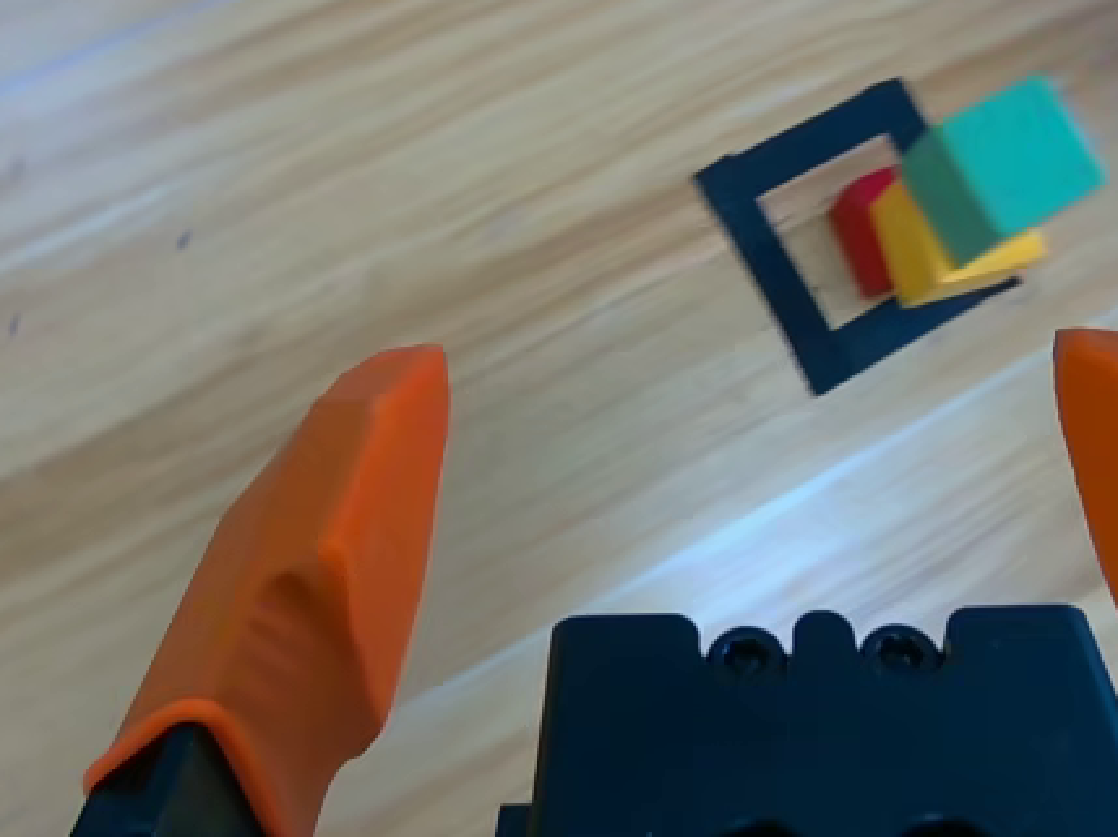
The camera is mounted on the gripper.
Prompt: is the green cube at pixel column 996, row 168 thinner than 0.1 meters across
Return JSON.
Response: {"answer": true}

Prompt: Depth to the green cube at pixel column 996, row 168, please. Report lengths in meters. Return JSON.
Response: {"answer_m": 0.304}

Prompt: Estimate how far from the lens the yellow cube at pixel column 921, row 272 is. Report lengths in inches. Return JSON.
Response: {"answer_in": 14.3}

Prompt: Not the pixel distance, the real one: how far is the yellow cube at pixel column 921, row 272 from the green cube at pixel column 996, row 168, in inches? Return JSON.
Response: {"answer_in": 2.6}

